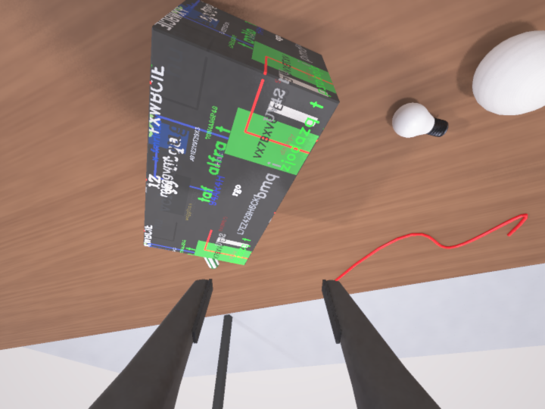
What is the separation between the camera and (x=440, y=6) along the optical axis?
0.14 metres

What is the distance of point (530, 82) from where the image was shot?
0.13m

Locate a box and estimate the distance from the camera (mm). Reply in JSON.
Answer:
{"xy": [225, 129], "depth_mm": 125}

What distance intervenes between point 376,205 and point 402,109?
0.352 ft

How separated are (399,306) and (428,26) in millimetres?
2740

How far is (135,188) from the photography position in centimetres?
24.3

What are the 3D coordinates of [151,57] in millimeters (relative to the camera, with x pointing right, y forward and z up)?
(-47, 102, 58)

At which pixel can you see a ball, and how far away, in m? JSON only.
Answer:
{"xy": [512, 76], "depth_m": 0.136}

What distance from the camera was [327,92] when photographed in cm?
11.8

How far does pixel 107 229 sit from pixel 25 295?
0.866 feet

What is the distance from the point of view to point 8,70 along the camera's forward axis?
16.8 centimetres

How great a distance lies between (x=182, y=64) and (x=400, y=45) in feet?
0.43

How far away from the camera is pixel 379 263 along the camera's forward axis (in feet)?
1.10

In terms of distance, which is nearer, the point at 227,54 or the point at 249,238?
the point at 227,54

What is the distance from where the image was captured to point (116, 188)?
0.24m

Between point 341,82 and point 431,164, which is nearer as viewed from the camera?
point 341,82

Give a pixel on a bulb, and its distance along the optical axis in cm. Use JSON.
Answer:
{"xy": [417, 122], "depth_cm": 16.9}

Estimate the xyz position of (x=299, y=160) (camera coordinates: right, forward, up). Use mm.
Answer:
(14, 138, 23)

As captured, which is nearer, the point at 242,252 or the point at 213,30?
the point at 213,30

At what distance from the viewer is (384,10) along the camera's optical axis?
144 millimetres
